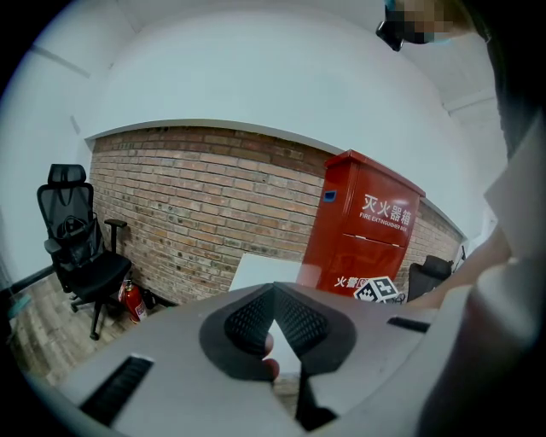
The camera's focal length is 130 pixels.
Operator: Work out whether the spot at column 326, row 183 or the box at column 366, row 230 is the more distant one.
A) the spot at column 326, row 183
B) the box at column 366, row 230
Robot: A
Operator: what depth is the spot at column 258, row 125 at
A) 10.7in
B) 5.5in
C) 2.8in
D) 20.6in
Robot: D
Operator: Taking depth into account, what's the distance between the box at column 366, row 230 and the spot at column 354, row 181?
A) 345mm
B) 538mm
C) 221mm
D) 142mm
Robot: D
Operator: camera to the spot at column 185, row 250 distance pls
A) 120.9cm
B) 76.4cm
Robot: B
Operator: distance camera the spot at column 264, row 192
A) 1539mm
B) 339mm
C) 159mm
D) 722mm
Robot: D
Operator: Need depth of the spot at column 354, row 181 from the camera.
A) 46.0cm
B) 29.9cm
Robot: B
